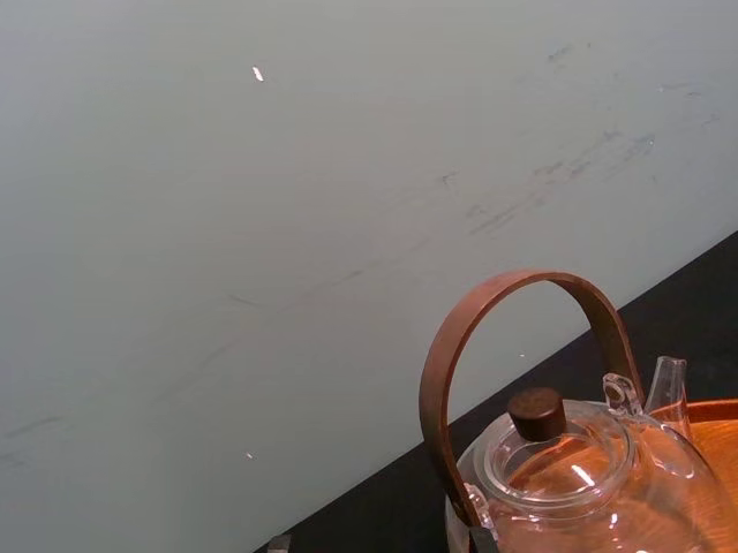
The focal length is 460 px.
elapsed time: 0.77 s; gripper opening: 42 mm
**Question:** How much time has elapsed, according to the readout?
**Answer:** 0.77 s

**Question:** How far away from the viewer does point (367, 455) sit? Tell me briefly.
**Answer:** The range from the camera to point (367, 455) is 18.2 in.

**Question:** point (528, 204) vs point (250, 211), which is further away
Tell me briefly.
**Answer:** Ranking point (528, 204) and point (250, 211) by depth, the farther comes out as point (528, 204).

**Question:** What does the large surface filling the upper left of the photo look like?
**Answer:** A plain, scuffed, pale grey surface

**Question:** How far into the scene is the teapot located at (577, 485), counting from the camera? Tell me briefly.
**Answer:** In camera coordinates, the teapot located at (577, 485) has a depth of 7.2 in.

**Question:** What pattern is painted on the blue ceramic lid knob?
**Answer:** The lid knob isn't blue ceramic with a painted pattern; it's plain dark brown.

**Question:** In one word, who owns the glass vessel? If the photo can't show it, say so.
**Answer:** Unknown

